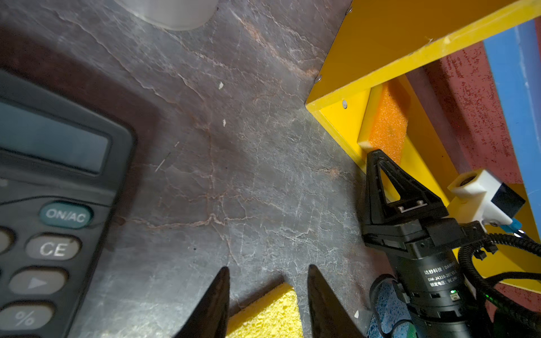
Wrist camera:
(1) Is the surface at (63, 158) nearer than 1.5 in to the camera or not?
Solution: No.
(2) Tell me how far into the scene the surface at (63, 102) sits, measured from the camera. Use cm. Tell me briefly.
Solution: The camera sees the surface at (63, 102) at a depth of 8 cm.
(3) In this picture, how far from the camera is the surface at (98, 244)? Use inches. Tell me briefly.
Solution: Relative to the camera, the surface at (98, 244) sits at a depth of 4 in.
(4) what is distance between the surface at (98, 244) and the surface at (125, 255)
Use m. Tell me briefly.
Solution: The distance separating the surface at (98, 244) and the surface at (125, 255) is roughly 0.03 m.
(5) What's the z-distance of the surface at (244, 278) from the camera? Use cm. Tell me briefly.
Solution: The surface at (244, 278) lies at roughly 16 cm from the camera.
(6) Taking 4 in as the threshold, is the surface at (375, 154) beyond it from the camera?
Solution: Yes.
